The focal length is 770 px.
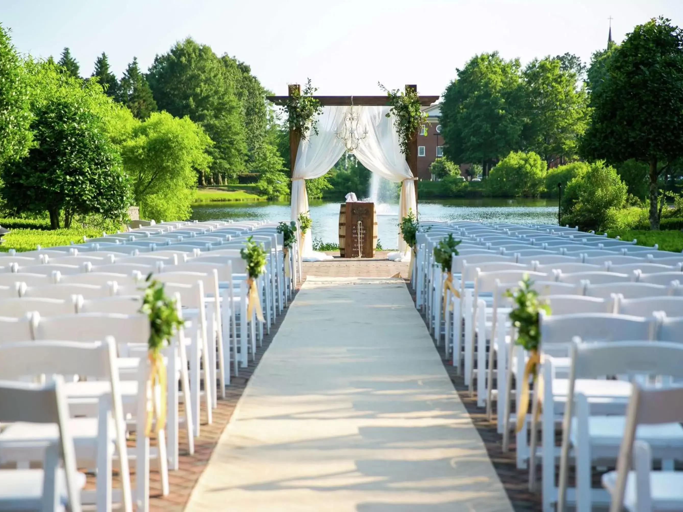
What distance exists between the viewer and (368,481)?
410 cm

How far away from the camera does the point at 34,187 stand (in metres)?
19.1

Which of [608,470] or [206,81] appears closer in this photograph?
[608,470]

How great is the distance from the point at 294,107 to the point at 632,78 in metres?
7.01

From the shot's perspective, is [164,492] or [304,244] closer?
[164,492]

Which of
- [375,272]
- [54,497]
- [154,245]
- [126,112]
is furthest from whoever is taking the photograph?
[126,112]

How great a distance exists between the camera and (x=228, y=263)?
7.01 m

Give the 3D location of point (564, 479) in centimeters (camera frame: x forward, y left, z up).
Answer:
(335, -97, -98)

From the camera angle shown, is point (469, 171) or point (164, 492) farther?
point (469, 171)

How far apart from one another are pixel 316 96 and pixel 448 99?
156 feet

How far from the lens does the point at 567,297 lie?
4.59 m

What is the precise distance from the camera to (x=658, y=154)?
52.0ft

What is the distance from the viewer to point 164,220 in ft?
102

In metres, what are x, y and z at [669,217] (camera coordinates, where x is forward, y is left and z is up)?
(19.17, -8.22, 0.95)

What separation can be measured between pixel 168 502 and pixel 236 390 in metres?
2.27

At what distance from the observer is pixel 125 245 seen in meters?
10.2

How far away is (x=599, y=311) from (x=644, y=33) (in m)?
13.5

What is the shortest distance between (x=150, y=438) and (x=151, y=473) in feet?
2.04

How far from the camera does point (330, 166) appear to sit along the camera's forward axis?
16506 mm

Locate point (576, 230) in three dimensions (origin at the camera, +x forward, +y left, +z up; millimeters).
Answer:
(12600, -3865, 414)

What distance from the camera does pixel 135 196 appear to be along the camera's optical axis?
2922 centimetres

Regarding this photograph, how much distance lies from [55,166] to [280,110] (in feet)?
20.7

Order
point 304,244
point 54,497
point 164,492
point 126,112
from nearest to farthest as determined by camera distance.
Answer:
point 54,497 < point 164,492 < point 304,244 < point 126,112
